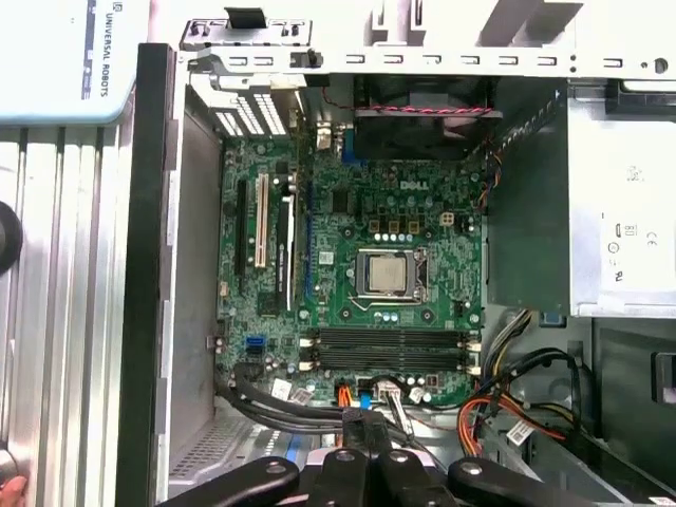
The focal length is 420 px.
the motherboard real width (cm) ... 24
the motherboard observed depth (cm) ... 39
